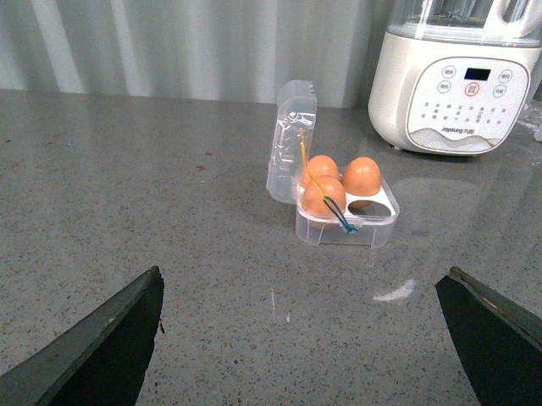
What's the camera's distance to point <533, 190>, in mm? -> 465 millimeters
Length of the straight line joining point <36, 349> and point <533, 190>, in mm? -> 587 millimeters
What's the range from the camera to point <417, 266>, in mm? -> 315 millimeters
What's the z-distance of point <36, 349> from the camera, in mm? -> 222 millimeters
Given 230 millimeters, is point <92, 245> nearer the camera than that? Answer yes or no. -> No
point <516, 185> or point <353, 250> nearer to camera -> Point <353, 250>
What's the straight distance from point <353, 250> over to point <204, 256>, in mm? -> 143 millimeters
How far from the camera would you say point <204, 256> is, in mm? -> 311 millimeters
